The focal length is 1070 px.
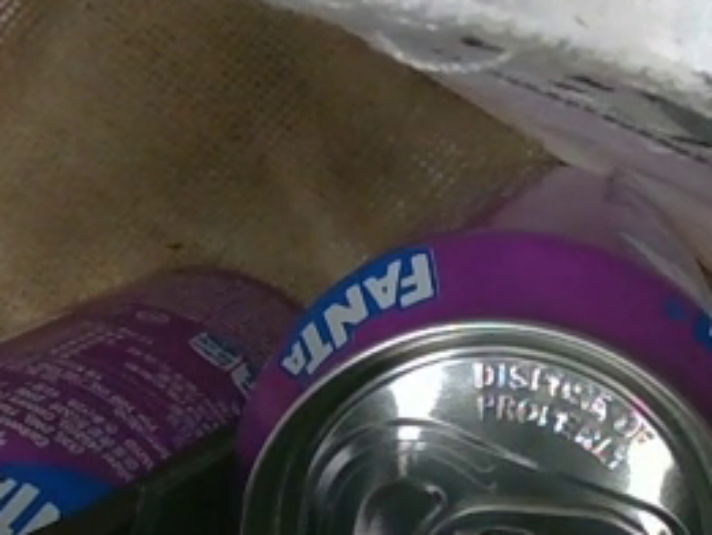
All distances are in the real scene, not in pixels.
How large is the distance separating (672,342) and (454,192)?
118 millimetres

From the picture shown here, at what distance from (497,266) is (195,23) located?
0.431ft

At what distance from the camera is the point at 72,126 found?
23.5 centimetres

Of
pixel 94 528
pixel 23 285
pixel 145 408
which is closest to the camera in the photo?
pixel 94 528

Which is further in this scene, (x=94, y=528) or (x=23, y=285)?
(x=23, y=285)

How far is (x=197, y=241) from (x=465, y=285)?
0.431 ft

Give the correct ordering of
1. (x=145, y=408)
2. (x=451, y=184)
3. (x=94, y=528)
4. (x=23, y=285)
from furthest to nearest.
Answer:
(x=23, y=285)
(x=451, y=184)
(x=145, y=408)
(x=94, y=528)

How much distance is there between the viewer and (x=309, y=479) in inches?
4.25

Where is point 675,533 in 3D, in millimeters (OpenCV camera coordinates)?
(31, 26, 99)

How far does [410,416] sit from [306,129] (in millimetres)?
127

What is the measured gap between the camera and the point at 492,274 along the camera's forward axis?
4.37 inches

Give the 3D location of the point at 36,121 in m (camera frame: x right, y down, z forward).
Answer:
(-0.063, -0.029, 0.236)

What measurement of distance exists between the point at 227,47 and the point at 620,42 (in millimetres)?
79

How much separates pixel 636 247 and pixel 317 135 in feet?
0.354

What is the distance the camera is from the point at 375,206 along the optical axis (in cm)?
22.4

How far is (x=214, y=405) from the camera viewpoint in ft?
0.553

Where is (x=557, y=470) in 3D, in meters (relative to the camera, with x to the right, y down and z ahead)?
(0.020, 0.020, 0.102)

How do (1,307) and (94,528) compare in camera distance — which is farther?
(1,307)

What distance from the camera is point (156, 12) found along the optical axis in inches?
8.92

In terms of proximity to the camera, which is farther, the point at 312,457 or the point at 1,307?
the point at 1,307

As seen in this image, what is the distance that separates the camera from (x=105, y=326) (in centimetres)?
18.0

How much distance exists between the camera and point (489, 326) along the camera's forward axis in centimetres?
10.4

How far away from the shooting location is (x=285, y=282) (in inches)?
9.16
